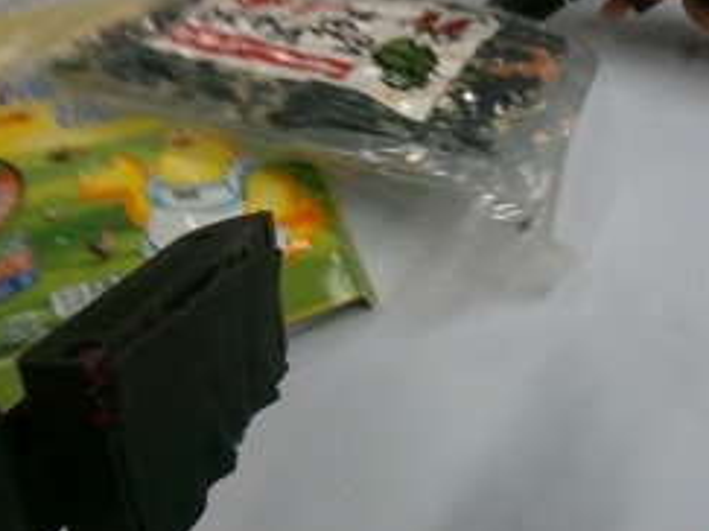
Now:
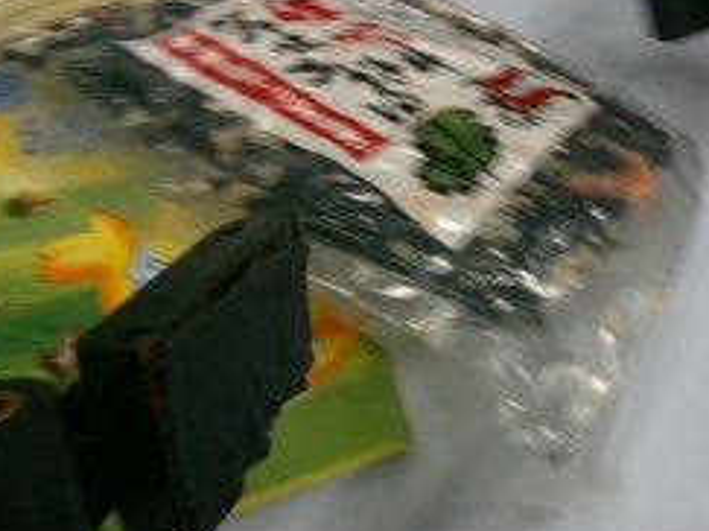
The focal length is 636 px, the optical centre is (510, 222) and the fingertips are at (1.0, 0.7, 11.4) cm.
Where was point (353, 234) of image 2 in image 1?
[350, 119]
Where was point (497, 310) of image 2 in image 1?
[461, 147]
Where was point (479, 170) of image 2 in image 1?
[427, 72]
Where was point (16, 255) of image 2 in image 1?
[63, 185]
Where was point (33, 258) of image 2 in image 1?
[75, 186]
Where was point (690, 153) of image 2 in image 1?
[580, 46]
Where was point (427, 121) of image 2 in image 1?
[380, 49]
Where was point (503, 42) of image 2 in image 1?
out of view
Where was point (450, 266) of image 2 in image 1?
[422, 129]
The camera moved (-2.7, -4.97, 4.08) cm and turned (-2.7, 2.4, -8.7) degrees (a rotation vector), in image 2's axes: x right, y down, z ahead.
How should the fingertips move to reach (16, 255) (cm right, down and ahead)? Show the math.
In image 1: (63, 185)
Lens distortion: small
Corrected for the turn = (63, 185) rotated by (2.7, -2.4, 8.7) degrees = (33, 81)
Disparity in y = 81 - 255 = -174 px
Pixels from centre = 81 - 222 = -141 px
Depth = (focal length · move down - pixels from centre · move ahead) / disparity = (636 · (-4.97) - (-141) · 4.08) / (-174) = (-3160.92 - (-575.28)) / (-174) = -2585.64 / (-174) = 14.9 cm
Right of the camera ≈ -11.8 cm
Down from the camera ≈ 0.8 cm
Offset = (right, down, depth) - fingertips = (-11.8, 0.8, 14.9) - (1.0, 0.7, 11.4) = (-12.8, 0.1, 3.5) cm
Is that point where the fingertips would close? no
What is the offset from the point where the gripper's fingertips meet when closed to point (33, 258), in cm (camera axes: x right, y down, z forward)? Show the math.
In image 1: (75, 186)
Lens distortion: small
Corrected for the turn = (75, 186) rotated by (2.7, -2.4, 8.7) degrees = (45, 84)
Disparity in y = 84 - 258 = -174 px
Pixels from centre = 84 - 222 = -138 px
Depth = (focal length · move down - pixels from centre · move ahead) / disparity = (636 · (-4.97) - (-138) · 4.08) / (-174) = (-3160.92 - (-563.04)) / (-174) = -2597.88 / (-174) = 14.9 cm
Right of the camera = (x - centre x) · depth / focal length = (33 - 510) · 14.9 / 636 = -11.2 cm
Down from the camera = (y - centre y) · depth / focal length = (258 - 222) · 14.9 / 636 = 0.8 cm
Offset = (right, down, depth) - fingertips = (-11.2, 0.8, 14.9) - (1.0, 0.7, 11.4) = (-12.2, 0.1, 3.5) cm
Is that point where the fingertips would close? no
